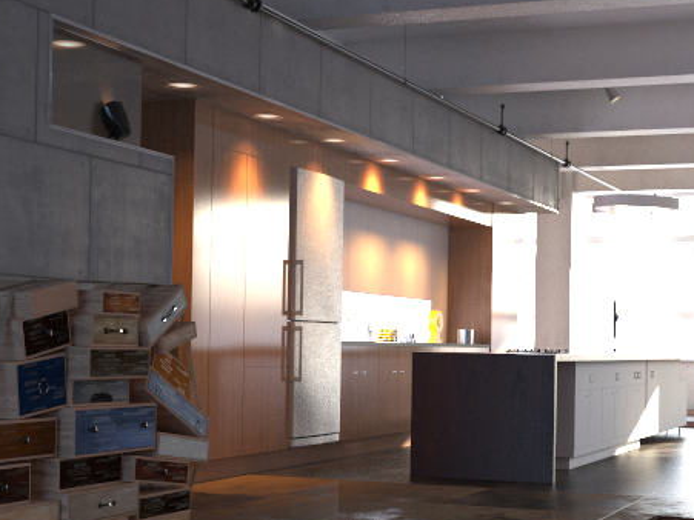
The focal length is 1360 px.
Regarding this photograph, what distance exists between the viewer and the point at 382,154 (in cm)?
1224

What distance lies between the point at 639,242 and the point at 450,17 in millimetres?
14053

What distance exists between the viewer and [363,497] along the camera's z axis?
8917mm

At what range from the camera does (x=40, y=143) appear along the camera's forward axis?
723 cm

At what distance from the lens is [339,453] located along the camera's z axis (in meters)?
12.1

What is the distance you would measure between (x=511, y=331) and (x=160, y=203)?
30.0ft

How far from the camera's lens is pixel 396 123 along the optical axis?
39.1ft

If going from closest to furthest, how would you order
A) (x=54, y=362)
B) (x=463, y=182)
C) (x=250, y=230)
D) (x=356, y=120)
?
1. (x=54, y=362)
2. (x=250, y=230)
3. (x=356, y=120)
4. (x=463, y=182)

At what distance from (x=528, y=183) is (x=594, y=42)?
11.3 feet

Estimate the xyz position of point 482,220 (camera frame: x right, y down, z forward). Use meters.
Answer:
(1.57, -0.45, 15.77)

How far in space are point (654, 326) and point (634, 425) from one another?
1022 centimetres

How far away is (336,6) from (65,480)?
5.22m

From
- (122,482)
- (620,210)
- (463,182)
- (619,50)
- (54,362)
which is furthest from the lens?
(620,210)

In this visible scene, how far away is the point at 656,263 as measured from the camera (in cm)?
2346

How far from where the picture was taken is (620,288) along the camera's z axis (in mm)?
23641

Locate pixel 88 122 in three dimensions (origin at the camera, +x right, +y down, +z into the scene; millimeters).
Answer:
(-1456, -772, 7812)

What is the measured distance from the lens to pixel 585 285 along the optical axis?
24.0 m

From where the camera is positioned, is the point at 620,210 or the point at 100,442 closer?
the point at 100,442

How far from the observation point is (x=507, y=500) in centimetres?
884

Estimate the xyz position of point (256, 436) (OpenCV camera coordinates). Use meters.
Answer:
(-0.70, 1.36, 10.48)

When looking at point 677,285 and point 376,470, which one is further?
point 677,285

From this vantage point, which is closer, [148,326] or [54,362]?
[54,362]

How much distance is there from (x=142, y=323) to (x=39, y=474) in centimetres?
91
